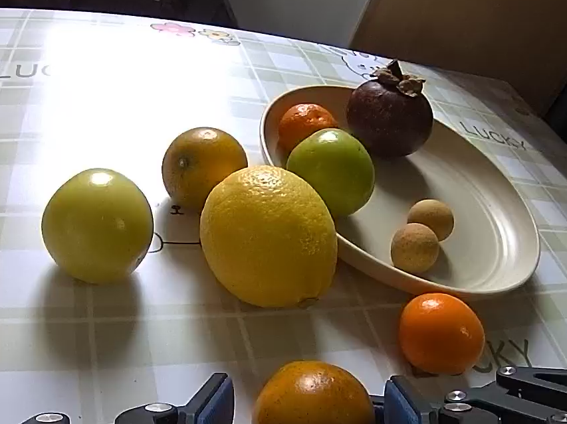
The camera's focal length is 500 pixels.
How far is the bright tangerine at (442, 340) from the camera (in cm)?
22.8
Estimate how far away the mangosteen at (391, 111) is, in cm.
34.3
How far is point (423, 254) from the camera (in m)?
0.259
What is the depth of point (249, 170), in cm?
20.5
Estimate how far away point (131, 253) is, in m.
0.189
